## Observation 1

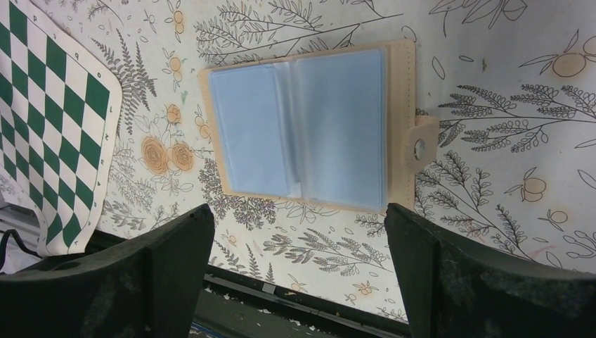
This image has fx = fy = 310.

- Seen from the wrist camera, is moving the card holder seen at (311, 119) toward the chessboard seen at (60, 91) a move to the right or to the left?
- Left
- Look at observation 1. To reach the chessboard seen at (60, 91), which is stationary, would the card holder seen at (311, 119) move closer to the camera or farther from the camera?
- Farther
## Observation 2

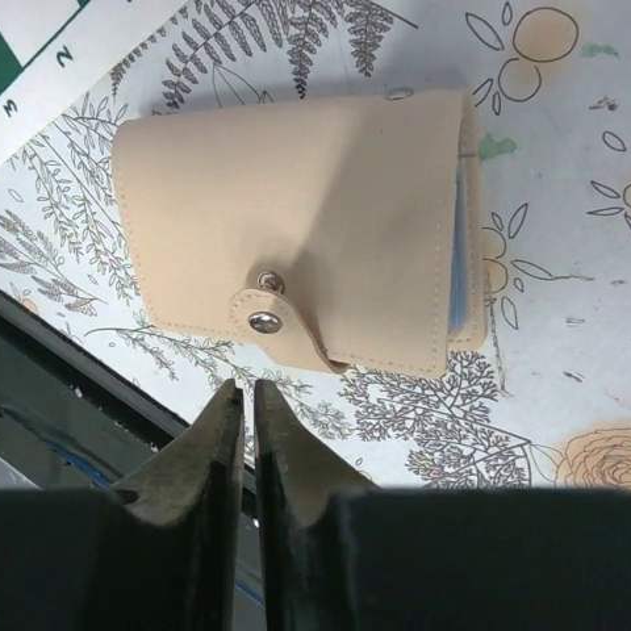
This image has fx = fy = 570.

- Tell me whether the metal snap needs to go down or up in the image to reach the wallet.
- Up
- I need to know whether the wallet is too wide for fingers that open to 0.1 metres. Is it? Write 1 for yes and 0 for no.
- 0
